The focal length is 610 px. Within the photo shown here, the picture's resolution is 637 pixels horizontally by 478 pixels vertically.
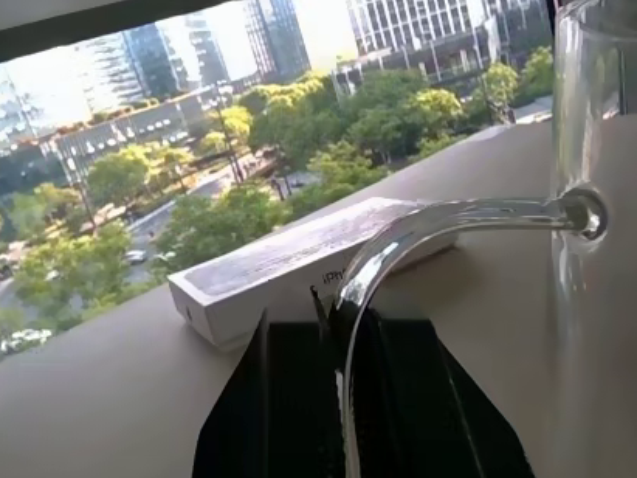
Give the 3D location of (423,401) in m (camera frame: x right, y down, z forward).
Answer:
(0.012, 0.018, 0.068)

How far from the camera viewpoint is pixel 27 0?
1.659ft

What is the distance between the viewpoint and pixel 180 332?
404 millimetres

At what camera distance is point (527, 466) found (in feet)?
0.216

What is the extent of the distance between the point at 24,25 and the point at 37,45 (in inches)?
0.89

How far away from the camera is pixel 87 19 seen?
51.6 centimetres

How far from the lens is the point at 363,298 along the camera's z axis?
0.086 metres

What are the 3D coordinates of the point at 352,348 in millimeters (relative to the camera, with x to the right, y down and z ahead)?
(5, 14, 81)

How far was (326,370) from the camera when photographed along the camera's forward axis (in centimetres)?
7.2

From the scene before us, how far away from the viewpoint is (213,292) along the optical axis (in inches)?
14.28

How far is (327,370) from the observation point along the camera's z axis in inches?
2.84

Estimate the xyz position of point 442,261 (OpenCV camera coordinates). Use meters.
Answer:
(0.081, 0.014, 0.396)

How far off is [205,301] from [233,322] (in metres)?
0.020

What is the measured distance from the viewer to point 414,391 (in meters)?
0.068

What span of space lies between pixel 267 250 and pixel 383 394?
1.159ft

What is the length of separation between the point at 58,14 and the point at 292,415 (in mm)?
546
